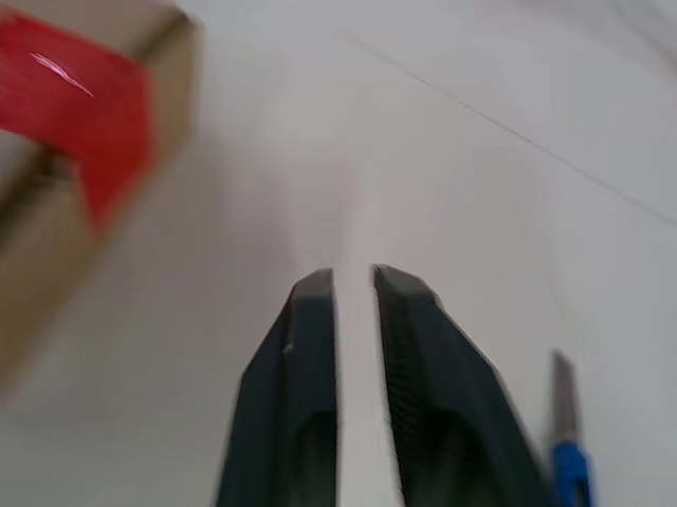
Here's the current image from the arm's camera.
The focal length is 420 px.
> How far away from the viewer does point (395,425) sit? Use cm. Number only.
7.0
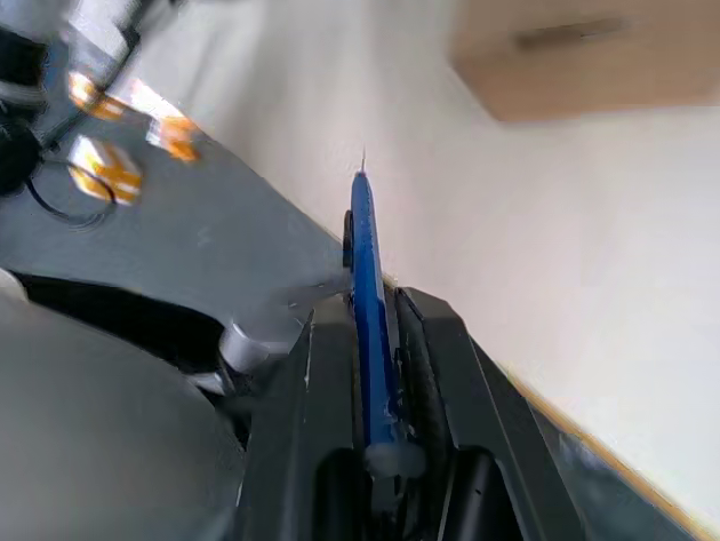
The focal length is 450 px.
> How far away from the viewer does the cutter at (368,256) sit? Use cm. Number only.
10.0
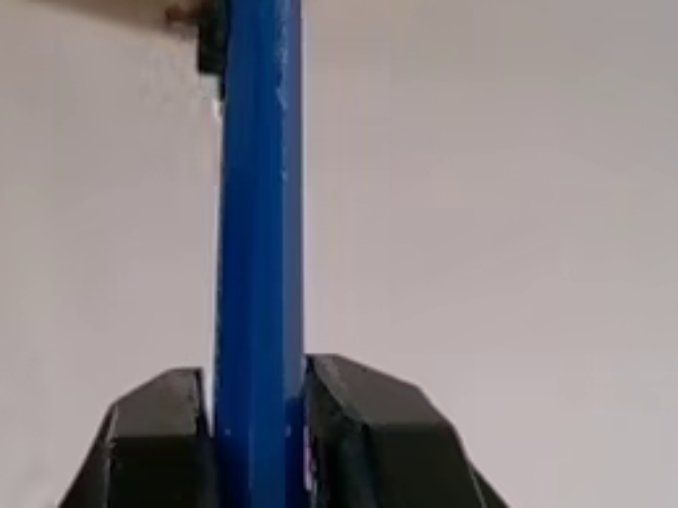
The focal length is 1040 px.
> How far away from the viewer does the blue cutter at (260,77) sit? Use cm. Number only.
9.3
